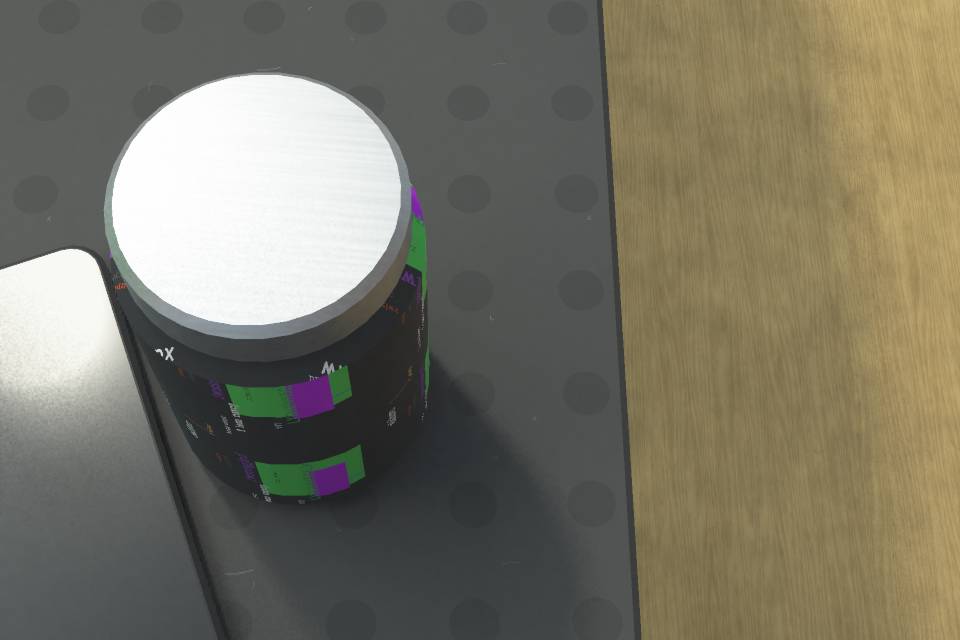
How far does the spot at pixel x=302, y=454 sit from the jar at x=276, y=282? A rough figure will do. 6cm
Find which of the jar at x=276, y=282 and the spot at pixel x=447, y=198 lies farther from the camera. The spot at pixel x=447, y=198
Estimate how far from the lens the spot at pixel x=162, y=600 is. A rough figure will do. 34cm
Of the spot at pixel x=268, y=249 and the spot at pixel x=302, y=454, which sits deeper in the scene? The spot at pixel x=302, y=454
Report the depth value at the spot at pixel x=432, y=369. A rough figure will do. 38cm
